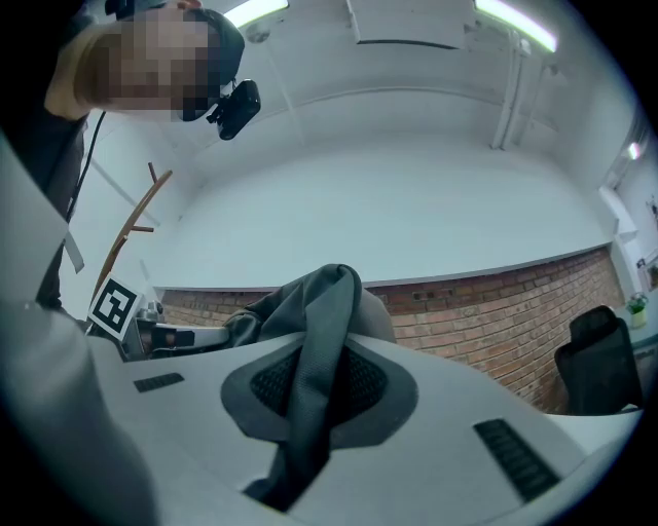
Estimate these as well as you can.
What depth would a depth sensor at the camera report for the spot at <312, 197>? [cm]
106.5 cm
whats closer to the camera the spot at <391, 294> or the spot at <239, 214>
The spot at <391, 294>
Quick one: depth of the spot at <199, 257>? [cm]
111.0 cm
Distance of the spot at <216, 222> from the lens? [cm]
127.4 cm
